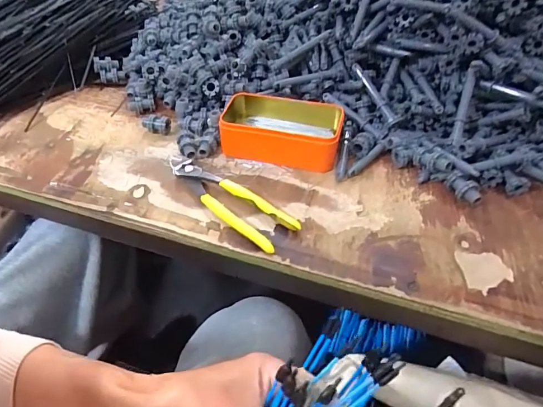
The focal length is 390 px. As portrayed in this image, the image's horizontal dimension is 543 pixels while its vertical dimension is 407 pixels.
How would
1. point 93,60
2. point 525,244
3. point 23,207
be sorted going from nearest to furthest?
point 525,244 < point 23,207 < point 93,60

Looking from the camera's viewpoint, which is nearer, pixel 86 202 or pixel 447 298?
pixel 447 298

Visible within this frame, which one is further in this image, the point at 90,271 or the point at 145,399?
the point at 90,271

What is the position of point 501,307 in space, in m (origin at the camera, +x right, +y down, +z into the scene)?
(0.198, 0.090, 0.362)

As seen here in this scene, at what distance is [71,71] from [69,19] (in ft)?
0.32

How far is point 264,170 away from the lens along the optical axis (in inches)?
19.06

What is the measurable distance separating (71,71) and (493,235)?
60.4 centimetres

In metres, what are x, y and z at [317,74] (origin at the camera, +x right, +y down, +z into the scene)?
(0.061, -0.177, 0.545)

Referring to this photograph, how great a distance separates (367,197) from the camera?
45.1 centimetres

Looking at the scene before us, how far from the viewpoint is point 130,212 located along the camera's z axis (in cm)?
43.4

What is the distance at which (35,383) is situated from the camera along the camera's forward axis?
25.4 cm

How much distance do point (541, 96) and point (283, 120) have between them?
278 mm

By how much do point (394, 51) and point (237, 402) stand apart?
0.46 meters

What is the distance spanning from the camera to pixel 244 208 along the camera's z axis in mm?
441

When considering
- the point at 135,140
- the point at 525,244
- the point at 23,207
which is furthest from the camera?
the point at 135,140

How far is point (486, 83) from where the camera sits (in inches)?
18.56

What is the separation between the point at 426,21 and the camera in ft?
1.64

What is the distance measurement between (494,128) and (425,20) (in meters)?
0.15

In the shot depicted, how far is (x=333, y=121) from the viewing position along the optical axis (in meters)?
0.50

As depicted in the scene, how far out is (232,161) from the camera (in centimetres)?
49.1

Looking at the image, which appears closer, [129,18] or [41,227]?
[41,227]

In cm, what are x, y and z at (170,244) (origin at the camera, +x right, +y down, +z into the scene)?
(-11.3, 4.5, 43.1)

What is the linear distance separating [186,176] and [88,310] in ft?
0.77
